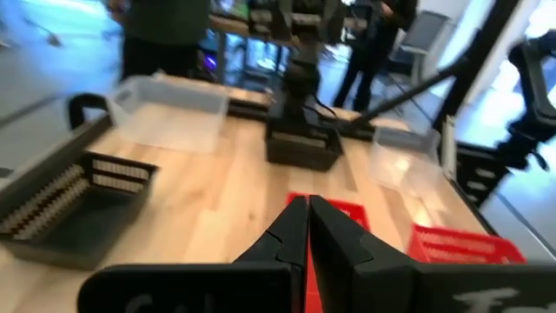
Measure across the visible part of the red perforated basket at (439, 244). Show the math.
True span ≈ 15.5 cm
Edges: (410, 242), (523, 256)
Apparent span = √((523 - 410)² + (256 - 242)²) = 114 px
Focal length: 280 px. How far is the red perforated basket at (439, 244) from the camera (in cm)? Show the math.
Distance = focal length · true span / apparent span = 280 · 15.5 / 114 = 38.1 cm
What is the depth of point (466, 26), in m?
3.299
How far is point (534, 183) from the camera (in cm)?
267.6
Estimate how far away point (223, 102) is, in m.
0.584
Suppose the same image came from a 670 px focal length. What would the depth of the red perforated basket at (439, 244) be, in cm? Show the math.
Distance = focal length · true span / apparent span = 670 · 15.5 / 114 = 91.1 cm
